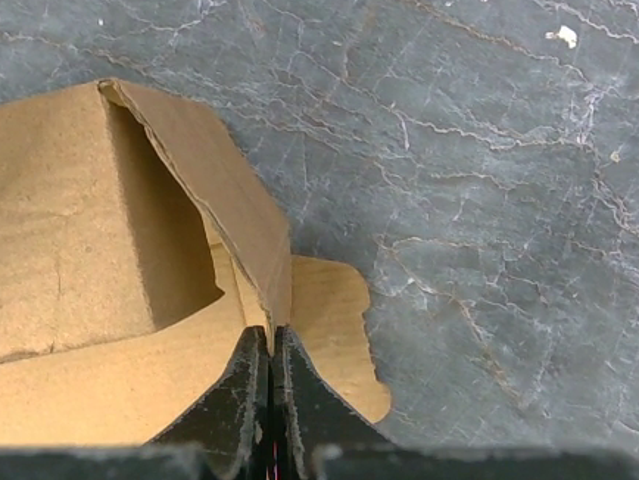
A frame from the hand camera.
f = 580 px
depth from camera for the spot at pixel x=511, y=411 Answer: 22.0 centimetres.
The spot at pixel x=521, y=158 — depth? Answer: 21.5 centimetres.
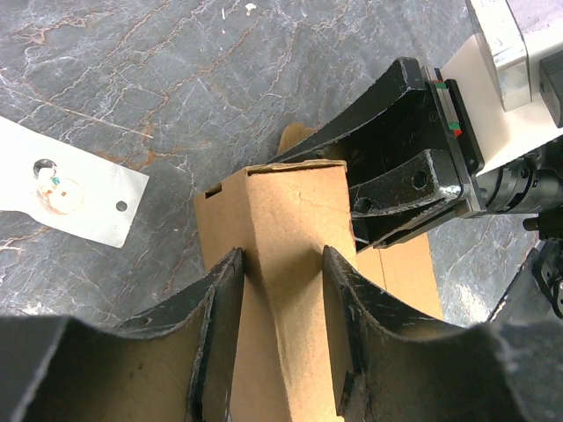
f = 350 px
depth from camera for the spot at pixel x=540, y=269 Answer: 38.2 centimetres.
The spot at pixel x=318, y=348 — depth? Answer: 14.6 centimetres.
